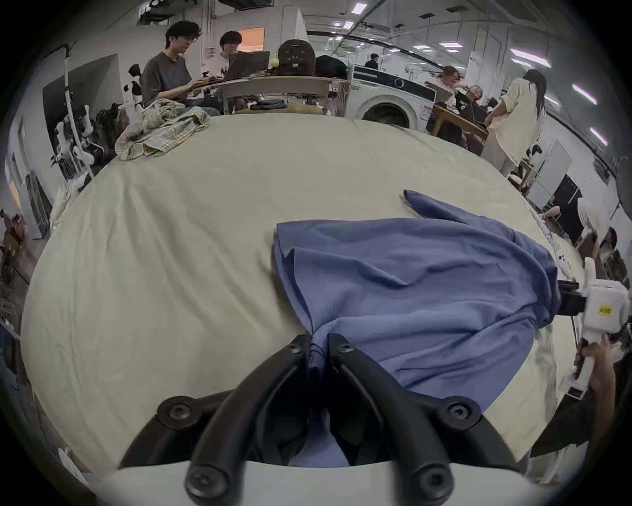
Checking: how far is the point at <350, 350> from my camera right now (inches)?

The camera is 3.4 inches from the point at <350, 350>.

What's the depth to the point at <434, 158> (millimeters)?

Its depth is about 460 millimeters.

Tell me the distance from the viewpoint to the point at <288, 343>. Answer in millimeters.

About 141 millimeters.

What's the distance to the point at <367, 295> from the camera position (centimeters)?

Around 15.4 centimeters.

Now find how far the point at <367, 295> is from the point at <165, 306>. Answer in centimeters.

I'd say 19.5 centimeters.

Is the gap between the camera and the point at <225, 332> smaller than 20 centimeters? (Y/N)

Y

